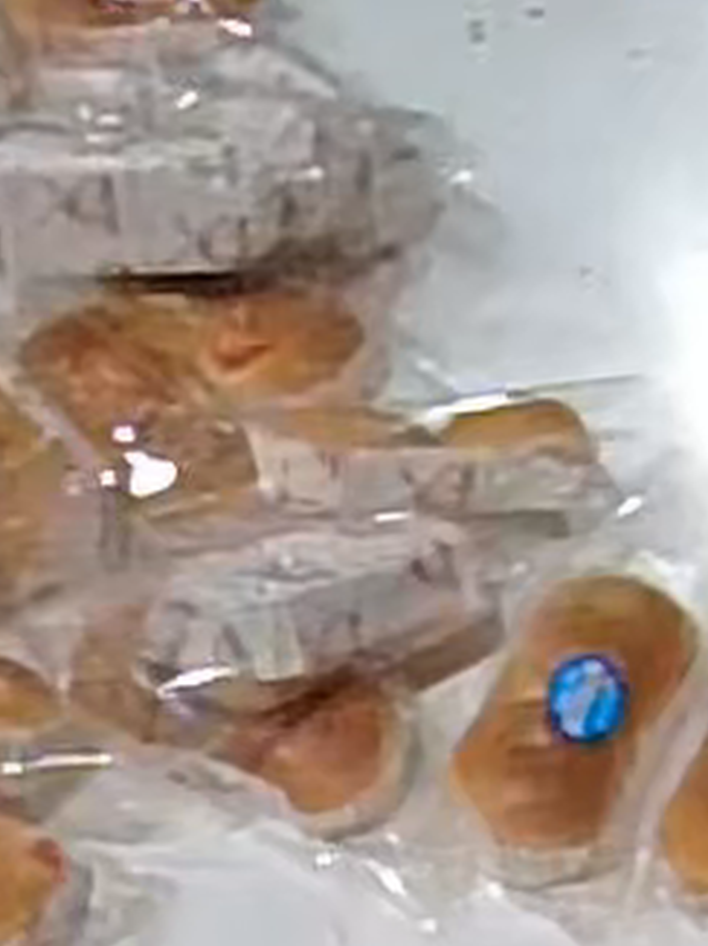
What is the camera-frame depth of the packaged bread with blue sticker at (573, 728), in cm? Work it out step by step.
Opposite edges: (653, 582), (507, 876)
Real size across the line of sight ≈ 12.8 cm
Size in pixels = √((653 - 507)² + (876 - 582)²) = 328 px
Focal length ≈ 2090 px
Depth = focal length · real size / size in pixels = 2090 · 12.8 / 328 = 81.6 cm
